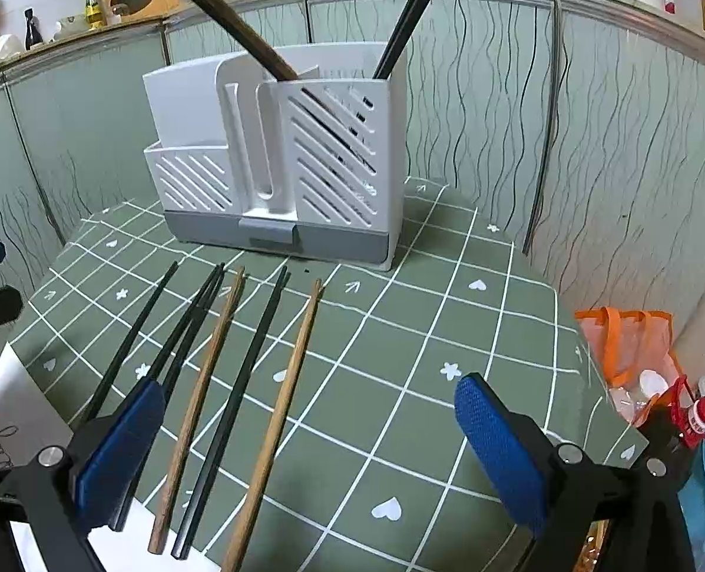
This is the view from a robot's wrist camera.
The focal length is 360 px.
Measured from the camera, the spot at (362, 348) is 24.9 cm away.
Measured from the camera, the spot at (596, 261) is 56.7 cm away.
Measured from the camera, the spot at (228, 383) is 22.6 cm away.
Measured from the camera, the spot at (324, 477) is 18.1 cm away.
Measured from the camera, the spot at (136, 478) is 16.9 cm away.
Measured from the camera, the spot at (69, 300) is 28.9 cm away.
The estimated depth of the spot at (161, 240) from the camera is 36.3 cm.
